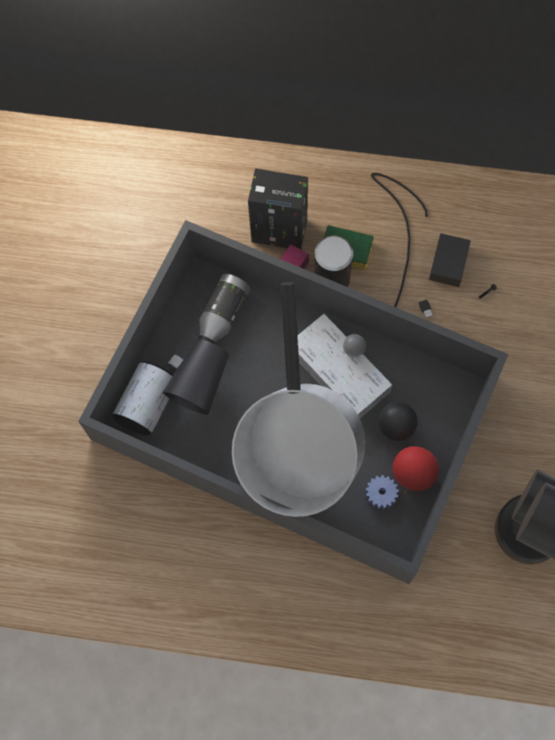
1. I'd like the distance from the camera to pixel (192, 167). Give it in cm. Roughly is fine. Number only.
212
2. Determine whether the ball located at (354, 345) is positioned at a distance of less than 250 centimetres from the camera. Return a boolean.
true
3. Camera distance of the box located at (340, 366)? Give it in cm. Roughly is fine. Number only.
194
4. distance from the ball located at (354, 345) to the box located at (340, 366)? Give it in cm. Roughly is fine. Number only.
5
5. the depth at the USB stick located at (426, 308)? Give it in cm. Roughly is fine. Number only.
201
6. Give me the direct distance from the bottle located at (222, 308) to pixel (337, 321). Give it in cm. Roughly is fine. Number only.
21
